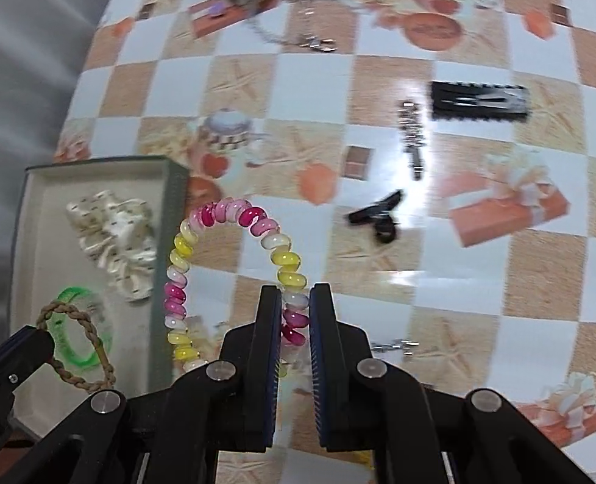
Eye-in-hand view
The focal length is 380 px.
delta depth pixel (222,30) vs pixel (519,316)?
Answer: Approximately 8.6 cm.
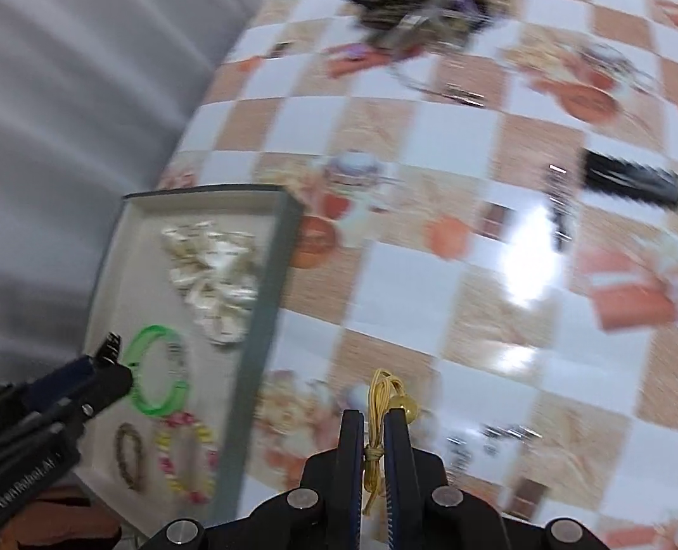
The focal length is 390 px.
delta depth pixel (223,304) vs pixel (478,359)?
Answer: Approximately 5.2 cm.
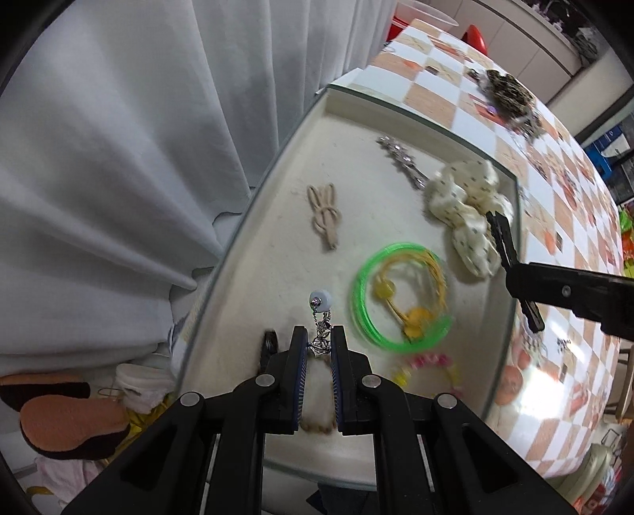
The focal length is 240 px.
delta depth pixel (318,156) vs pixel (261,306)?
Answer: Approximately 2.9 cm.
